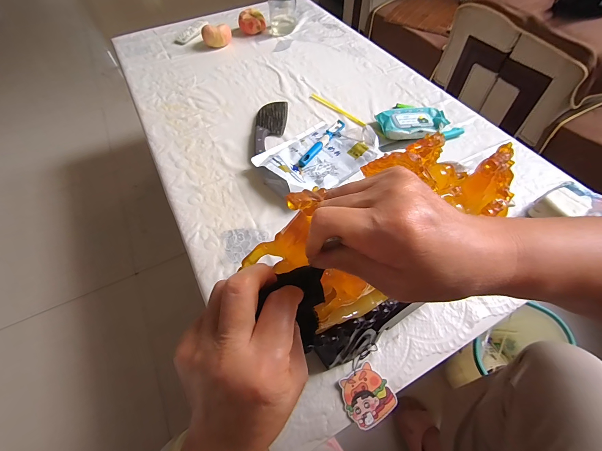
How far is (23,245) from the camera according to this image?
1.069m

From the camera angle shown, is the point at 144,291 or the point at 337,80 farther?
the point at 144,291

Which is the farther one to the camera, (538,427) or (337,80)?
(337,80)

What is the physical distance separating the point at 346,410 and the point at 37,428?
104.6cm

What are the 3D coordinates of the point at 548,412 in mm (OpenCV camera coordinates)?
(381, 289, 445)

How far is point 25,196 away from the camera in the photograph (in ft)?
4.154

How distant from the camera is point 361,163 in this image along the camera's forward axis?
26.28 inches

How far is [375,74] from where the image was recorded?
88.4 centimetres

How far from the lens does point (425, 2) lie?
1.420 metres

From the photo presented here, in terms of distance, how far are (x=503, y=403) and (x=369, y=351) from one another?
29.8cm

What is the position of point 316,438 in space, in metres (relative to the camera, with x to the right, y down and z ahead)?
(0.020, 0.286, 0.388)

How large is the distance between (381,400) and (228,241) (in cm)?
36.7

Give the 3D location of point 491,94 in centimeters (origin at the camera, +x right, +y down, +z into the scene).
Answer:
(75.3, -51.7, 113.9)

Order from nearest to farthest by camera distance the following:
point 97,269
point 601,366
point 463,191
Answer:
point 463,191 → point 601,366 → point 97,269

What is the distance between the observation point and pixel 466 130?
28.54 inches

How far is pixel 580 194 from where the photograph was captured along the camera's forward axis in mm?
541

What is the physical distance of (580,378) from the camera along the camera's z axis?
43.9 cm

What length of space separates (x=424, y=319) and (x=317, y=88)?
2.256 ft

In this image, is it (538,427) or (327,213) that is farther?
(538,427)

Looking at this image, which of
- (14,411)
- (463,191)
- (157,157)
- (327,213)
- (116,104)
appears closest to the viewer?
(327,213)

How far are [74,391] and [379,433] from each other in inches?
36.74

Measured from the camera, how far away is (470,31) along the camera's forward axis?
1.106 metres

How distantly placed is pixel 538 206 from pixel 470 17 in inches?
37.48
